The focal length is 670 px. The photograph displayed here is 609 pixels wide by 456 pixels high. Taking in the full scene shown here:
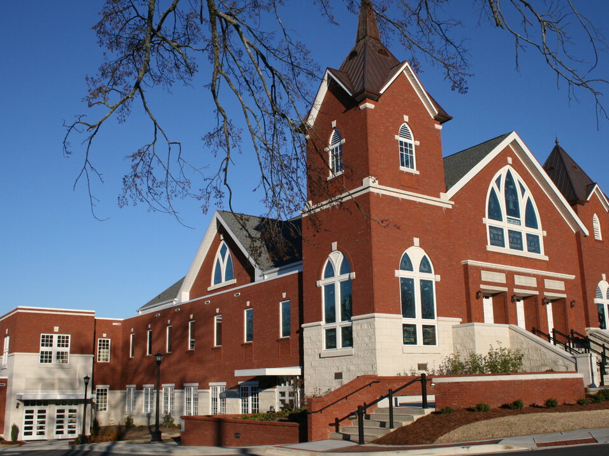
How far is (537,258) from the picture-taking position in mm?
27433

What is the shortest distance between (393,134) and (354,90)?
2.06 metres

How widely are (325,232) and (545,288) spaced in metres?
10.3

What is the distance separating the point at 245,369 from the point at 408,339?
396 inches

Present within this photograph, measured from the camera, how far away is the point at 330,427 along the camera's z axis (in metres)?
18.2

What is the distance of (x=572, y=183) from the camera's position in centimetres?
3060

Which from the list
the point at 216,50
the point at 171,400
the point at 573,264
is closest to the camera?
the point at 216,50

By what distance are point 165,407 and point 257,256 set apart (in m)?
30.2

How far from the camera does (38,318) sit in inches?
1654

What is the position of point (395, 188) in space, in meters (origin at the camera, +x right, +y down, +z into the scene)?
(3.12, -1.34, 22.80)

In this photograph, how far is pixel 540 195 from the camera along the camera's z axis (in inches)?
1126

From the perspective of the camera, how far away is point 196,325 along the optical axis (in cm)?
3447

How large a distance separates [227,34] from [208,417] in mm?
17205

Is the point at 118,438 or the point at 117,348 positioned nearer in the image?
the point at 118,438

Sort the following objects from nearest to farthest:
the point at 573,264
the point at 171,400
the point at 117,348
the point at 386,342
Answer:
the point at 386,342 → the point at 573,264 → the point at 171,400 → the point at 117,348

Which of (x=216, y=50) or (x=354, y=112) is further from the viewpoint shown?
(x=354, y=112)

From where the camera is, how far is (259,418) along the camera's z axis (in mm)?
22179

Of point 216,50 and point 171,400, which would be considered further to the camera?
point 171,400

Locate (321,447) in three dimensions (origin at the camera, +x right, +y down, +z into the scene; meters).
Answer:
(0.40, 5.33, 16.27)

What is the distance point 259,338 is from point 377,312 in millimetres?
9023

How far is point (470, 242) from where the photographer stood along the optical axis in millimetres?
25048

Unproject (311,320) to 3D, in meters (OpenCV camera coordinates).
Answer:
(0.25, 3.31, 23.89)

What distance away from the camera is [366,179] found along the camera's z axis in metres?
22.2
